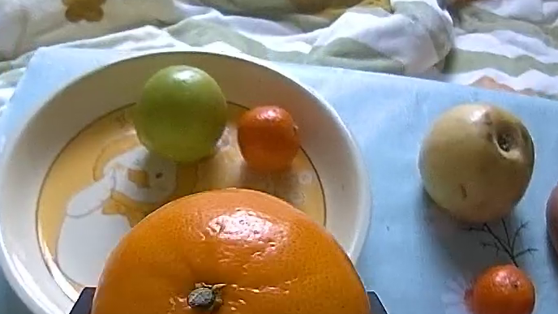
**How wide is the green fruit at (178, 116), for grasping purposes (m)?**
About 0.048 m, judging by the image.

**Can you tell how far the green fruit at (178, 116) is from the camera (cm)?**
Around 26.2 cm.

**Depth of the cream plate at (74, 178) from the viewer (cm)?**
28.3 cm or so.

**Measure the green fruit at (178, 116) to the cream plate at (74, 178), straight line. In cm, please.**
Around 7.5 cm.

